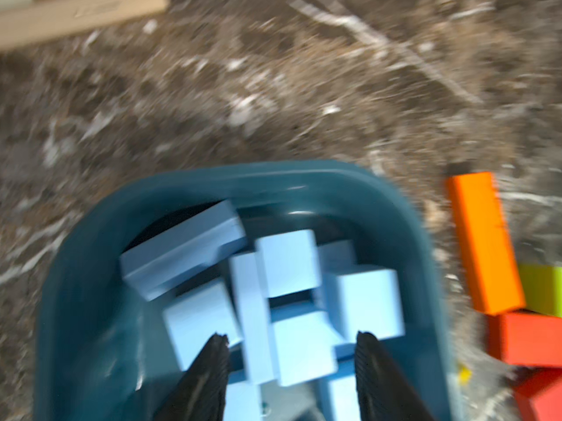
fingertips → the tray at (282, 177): 6.8 cm.
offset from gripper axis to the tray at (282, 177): 0.2 cm left, 2.5 cm up.
